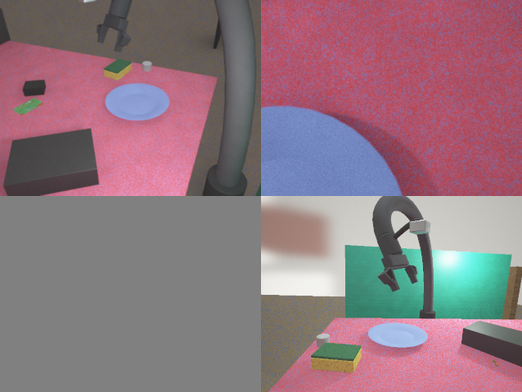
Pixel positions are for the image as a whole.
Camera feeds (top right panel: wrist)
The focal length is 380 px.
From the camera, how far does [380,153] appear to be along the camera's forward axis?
0.328 m

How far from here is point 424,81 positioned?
1.082ft

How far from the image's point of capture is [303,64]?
0.332 m

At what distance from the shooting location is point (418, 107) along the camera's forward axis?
1.080 ft

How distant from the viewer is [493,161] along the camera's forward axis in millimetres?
327

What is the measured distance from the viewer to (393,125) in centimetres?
32.9

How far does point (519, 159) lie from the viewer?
1.072 ft

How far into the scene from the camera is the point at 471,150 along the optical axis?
327mm

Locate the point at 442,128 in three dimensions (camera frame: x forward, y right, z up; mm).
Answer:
(328, 42, -26)

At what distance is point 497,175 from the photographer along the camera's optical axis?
0.326 metres
